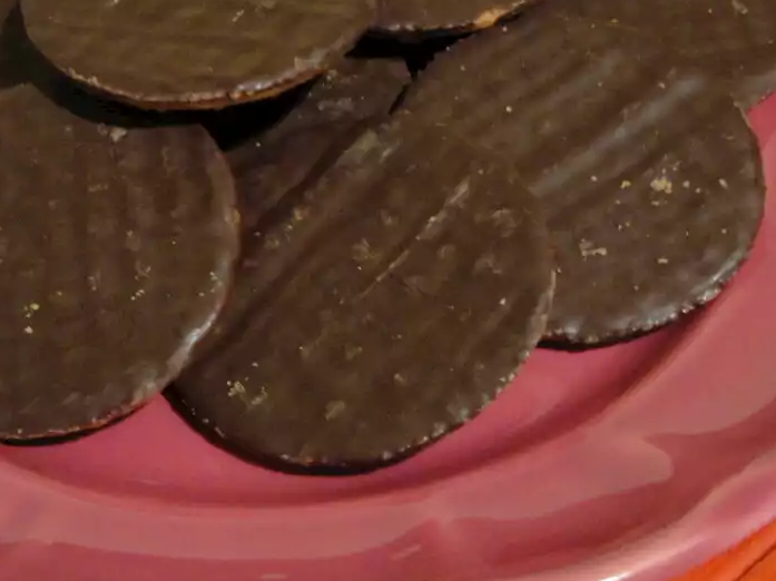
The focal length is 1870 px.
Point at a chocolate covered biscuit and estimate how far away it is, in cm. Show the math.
Location: (376, 306)
Edge pixels: (231, 445), (516, 177)
Apparent size = √((516 − 231)² + (445 − 177)²) = 391 px
Physical size ≈ 6.5 cm
Depth = focal length × physical size ÷ apparent size = 1870 × 6.5 ÷ 391 = 31.1 cm
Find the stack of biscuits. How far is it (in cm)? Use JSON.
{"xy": [293, 136], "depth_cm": 33.5}
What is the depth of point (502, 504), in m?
0.288
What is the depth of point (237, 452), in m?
0.309
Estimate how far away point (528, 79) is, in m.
0.340
